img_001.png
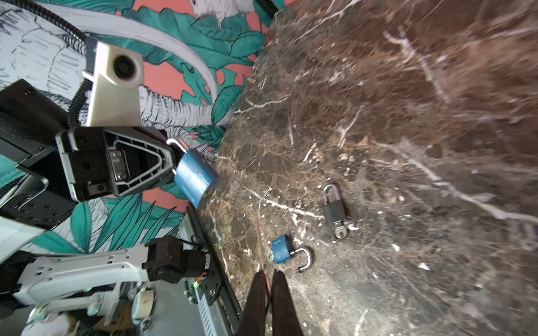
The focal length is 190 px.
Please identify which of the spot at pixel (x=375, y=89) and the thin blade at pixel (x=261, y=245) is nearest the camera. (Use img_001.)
spot at pixel (x=375, y=89)
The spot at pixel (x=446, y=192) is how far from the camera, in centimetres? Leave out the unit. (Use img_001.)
19.9
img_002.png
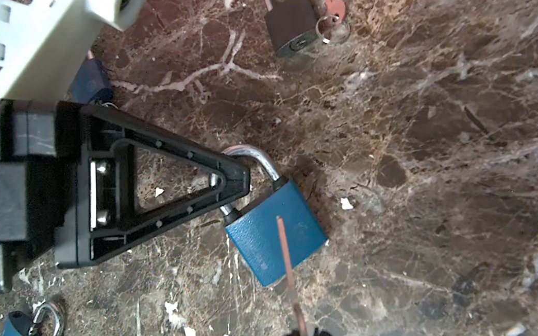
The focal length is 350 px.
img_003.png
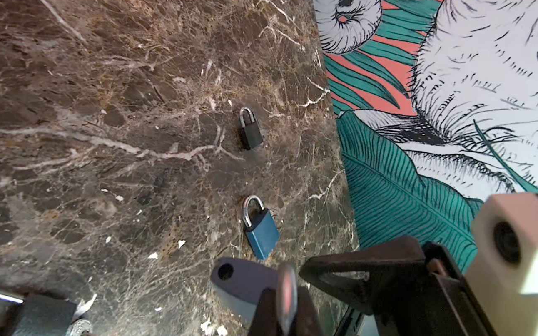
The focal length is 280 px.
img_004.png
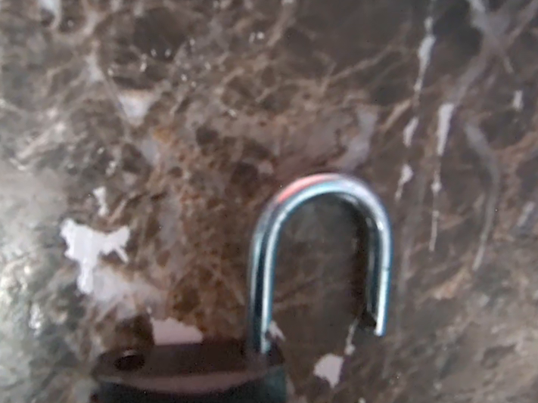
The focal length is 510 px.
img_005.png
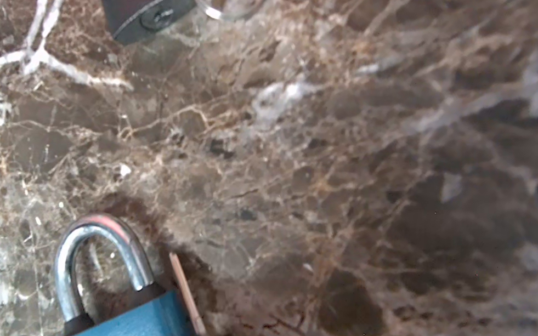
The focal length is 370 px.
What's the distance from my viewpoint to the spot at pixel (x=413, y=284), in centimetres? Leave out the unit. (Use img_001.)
19.8
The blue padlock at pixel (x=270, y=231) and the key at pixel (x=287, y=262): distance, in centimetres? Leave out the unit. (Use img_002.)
2.5
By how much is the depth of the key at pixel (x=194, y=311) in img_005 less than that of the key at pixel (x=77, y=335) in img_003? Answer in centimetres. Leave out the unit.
8.7
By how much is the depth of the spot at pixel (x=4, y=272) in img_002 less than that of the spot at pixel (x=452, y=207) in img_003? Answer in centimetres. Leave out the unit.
47.6
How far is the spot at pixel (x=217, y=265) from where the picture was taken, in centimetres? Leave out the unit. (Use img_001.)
47.8
